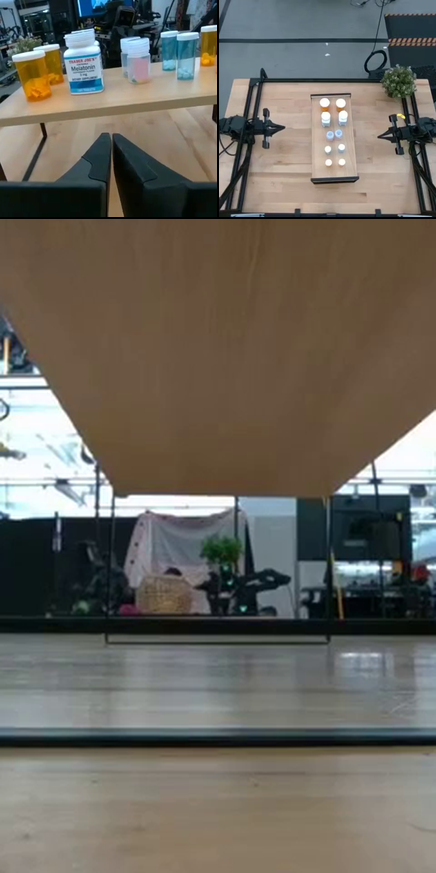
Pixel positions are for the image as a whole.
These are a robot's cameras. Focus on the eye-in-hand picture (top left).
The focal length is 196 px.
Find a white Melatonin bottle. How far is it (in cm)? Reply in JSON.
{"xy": [82, 63], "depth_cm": 26.1}
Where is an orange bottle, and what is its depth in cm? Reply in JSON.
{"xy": [33, 76], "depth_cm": 27.2}
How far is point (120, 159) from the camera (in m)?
0.08
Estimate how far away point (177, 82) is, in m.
0.27
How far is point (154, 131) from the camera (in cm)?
42.2
